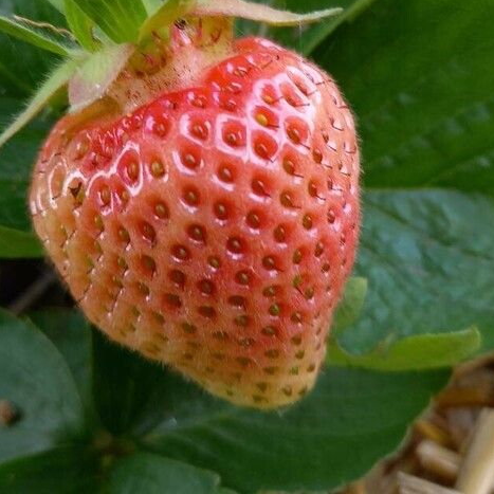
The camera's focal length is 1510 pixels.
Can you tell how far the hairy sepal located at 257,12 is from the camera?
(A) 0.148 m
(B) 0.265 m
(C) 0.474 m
(A) 0.148 m
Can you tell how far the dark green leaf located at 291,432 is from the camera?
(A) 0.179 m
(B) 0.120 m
(A) 0.179 m
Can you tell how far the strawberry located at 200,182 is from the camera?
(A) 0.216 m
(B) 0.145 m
(B) 0.145 m
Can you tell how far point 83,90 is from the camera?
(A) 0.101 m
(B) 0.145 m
(B) 0.145 m
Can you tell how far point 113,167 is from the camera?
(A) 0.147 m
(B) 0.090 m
(A) 0.147 m
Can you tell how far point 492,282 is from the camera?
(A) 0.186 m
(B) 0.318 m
(A) 0.186 m
